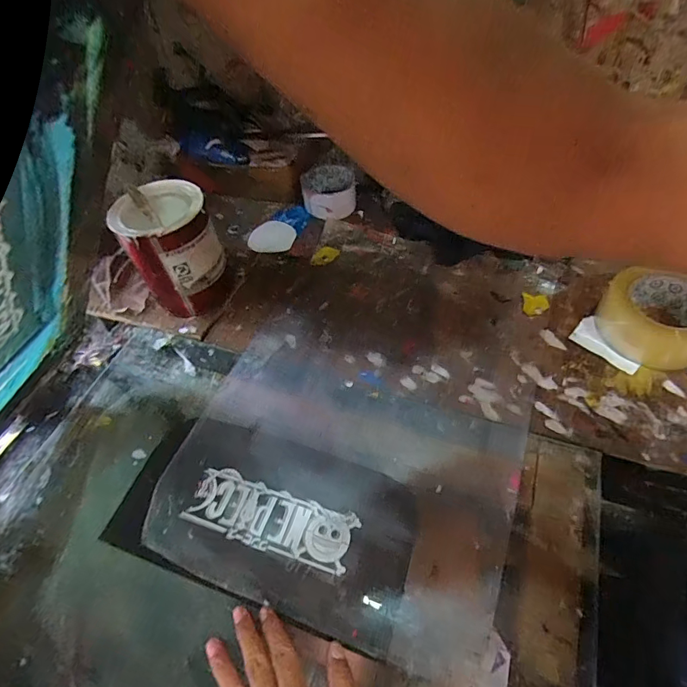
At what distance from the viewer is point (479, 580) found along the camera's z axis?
0.370 m

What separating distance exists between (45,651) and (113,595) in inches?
2.42

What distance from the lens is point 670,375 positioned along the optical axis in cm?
46.9

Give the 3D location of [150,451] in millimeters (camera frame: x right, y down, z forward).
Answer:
(-210, 118, 467)

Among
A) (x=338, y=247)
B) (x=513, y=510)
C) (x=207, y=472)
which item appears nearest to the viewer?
(x=513, y=510)

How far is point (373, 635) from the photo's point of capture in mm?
345

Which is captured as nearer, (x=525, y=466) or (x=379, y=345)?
(x=525, y=466)

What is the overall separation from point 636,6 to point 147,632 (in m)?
0.755

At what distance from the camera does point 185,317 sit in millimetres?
582

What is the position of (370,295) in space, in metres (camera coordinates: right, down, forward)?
(0.037, -0.065, 0.584)

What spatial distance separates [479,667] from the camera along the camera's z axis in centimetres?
33.1

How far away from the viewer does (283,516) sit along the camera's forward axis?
0.416 metres

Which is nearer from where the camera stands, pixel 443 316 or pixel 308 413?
pixel 308 413

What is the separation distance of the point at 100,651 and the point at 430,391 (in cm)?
38.7

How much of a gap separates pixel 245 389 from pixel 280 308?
0.127 metres

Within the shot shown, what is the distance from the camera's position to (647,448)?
1.405 feet

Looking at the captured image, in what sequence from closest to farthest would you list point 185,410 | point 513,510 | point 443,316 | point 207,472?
point 513,510 → point 207,472 → point 185,410 → point 443,316

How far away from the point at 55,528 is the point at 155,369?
7.63 inches

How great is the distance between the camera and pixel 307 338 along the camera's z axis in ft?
1.792

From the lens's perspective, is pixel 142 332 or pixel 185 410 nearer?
pixel 185 410

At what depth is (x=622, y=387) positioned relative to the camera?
47.0cm

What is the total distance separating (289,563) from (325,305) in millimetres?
321

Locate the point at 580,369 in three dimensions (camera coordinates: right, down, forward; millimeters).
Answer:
(268, 29, 486)
